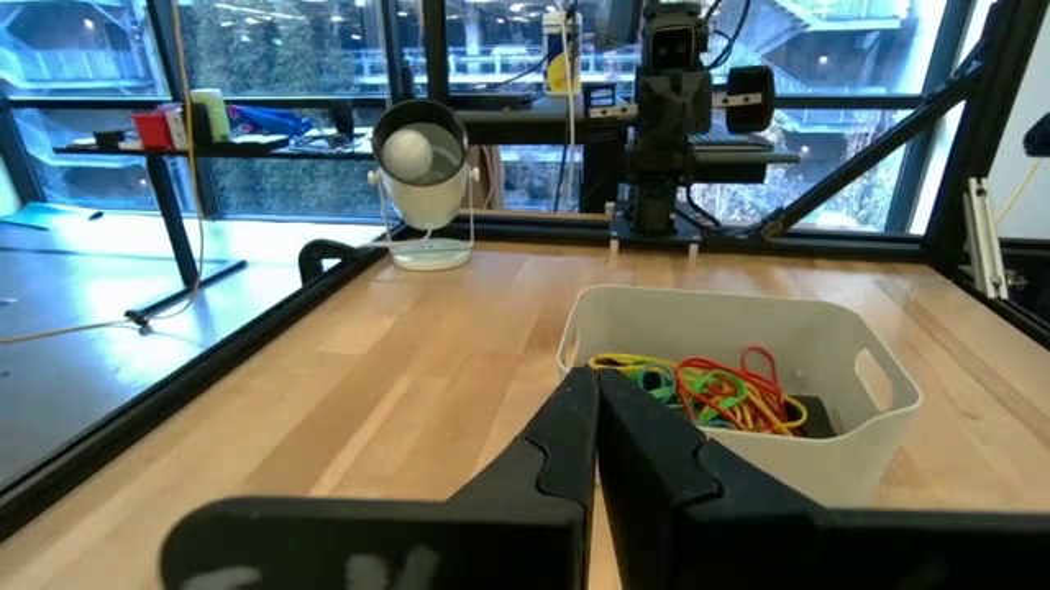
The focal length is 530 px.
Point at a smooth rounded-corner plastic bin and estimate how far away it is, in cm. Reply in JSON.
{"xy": [658, 322], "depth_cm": 41.0}
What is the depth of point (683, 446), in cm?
7.1
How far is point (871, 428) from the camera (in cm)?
26.6
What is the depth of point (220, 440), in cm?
36.8
